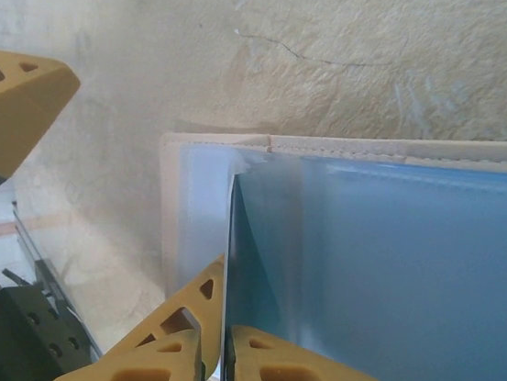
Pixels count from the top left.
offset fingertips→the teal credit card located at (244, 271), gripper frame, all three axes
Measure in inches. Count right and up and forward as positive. [0.4, 0.0, 1.2]
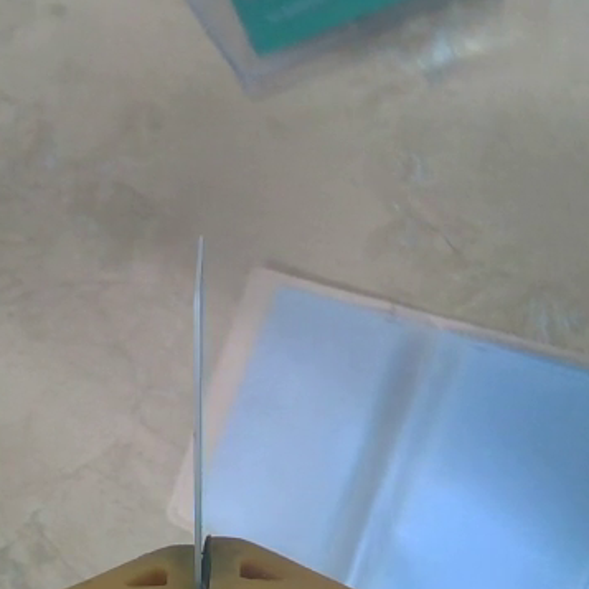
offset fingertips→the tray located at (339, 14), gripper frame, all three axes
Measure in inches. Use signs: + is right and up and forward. [1.9, 2.8, 8.3]
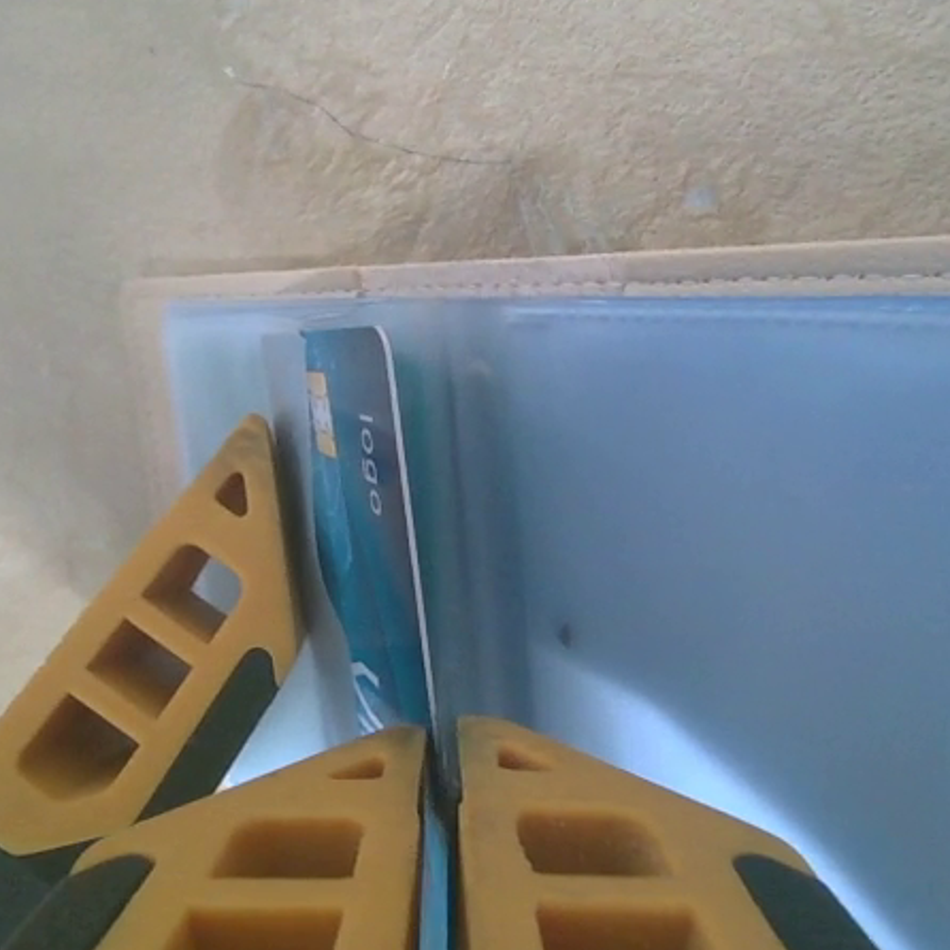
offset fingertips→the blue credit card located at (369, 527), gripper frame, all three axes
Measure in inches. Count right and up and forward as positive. [-0.4, 0.8, 0.7]
